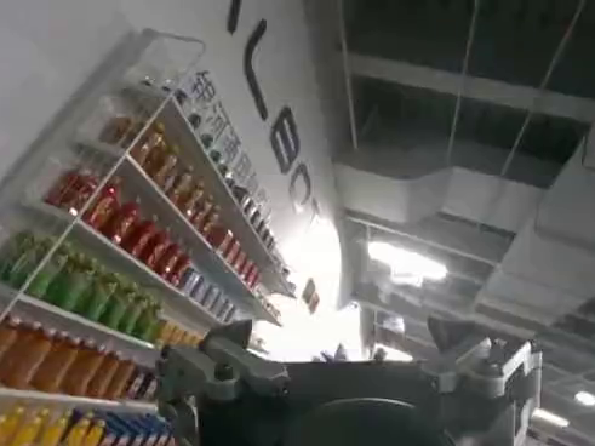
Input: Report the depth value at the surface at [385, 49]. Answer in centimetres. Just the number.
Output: 356.5
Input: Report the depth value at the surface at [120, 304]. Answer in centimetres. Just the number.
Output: 195.2
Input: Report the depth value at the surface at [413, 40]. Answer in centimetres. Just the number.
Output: 351.5
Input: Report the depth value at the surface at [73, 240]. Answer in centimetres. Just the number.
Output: 168.8
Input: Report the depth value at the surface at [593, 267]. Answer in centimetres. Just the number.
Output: 375.3
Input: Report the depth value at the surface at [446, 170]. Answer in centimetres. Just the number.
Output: 432.4
